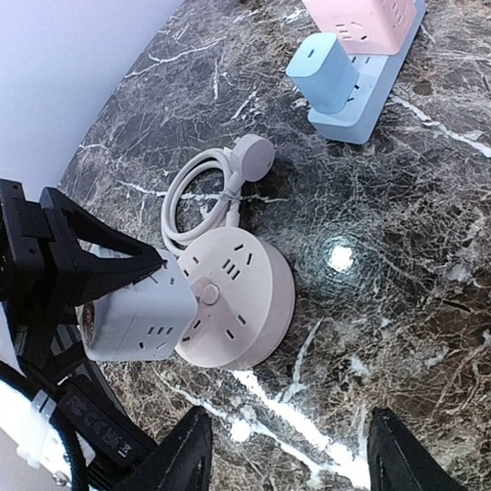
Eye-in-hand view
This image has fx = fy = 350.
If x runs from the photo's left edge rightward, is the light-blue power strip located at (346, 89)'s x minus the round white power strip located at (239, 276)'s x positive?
yes
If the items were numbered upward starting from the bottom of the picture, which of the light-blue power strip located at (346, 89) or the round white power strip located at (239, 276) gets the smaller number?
the round white power strip
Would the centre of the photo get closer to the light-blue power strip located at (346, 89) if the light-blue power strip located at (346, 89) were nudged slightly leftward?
yes
